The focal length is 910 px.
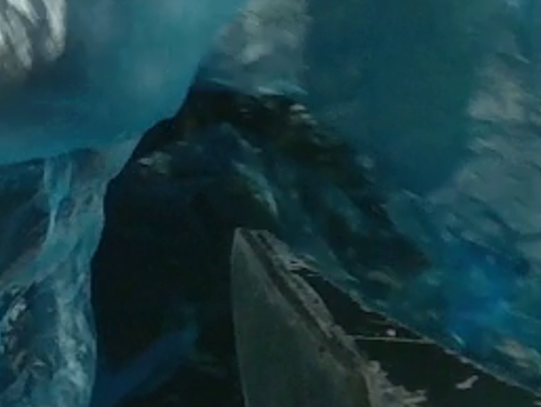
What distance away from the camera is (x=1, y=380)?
14.2cm

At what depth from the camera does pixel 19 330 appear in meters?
0.143

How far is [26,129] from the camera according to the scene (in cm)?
13.0

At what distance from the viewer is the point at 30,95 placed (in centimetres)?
12.7

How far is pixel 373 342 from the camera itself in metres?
0.105

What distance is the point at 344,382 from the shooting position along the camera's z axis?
0.307 ft

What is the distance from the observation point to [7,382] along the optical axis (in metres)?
0.142

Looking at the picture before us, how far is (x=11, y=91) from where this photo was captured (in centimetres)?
12.6
